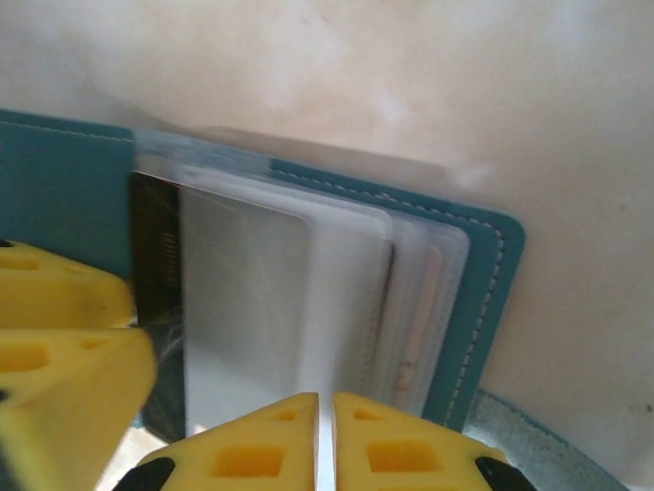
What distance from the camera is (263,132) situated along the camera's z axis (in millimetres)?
102

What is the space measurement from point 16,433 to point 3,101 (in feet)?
0.420

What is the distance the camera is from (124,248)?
0.386 feet

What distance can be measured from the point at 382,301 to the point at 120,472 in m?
0.162

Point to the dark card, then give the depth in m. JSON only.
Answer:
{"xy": [157, 270], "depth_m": 0.111}

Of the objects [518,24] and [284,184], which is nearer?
[518,24]

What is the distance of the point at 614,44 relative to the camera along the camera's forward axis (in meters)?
0.069

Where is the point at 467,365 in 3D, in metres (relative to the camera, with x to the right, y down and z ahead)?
(0.030, 0.026, 0.090)

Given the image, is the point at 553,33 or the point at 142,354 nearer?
the point at 553,33

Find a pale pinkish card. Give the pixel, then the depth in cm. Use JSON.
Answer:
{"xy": [415, 334], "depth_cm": 9.0}

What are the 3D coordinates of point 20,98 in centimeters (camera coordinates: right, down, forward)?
(-10.3, -4.9, 14.0)

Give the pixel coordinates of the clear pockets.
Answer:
(248, 302)

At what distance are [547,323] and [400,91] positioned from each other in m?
0.055

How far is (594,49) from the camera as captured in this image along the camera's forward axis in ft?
0.229

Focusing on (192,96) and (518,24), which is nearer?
(518,24)

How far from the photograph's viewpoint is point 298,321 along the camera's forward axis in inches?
3.79

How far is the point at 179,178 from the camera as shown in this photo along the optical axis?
10.0cm

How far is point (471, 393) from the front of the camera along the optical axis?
9.2 cm

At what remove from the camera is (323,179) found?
0.097m
